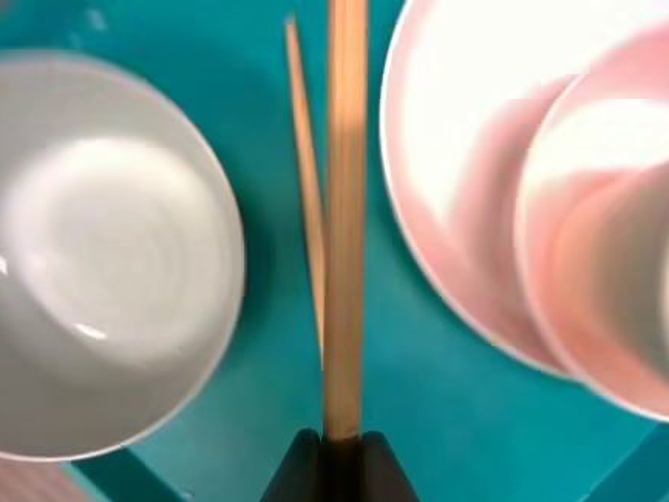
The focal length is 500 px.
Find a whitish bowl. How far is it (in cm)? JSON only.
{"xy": [44, 254], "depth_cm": 19.0}
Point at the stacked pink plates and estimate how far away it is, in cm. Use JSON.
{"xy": [468, 201], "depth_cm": 18.7}
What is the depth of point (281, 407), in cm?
19.6
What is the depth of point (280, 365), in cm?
19.6
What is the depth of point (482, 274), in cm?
18.7
